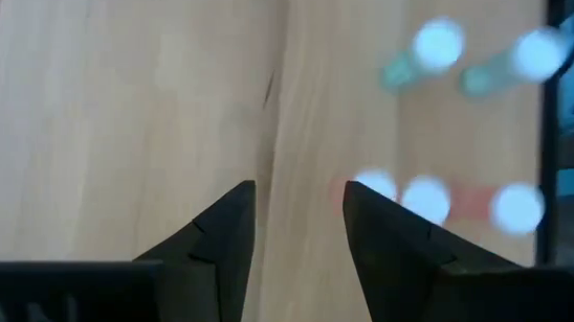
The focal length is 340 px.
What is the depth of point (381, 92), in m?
0.25
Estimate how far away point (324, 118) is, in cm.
24.9
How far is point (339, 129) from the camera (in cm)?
24.9
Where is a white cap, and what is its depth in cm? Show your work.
Position in the image: (425, 200)
Opposite edges: (407, 186), (449, 207)
Span in the image = sqrt((449 - 407)^2 + (207 - 186)^2) = 47 px
True span ≈ 2.5 cm
Depth = focal length * true span / span in the image = 340 * 2.5 / 47 = 18.1 cm
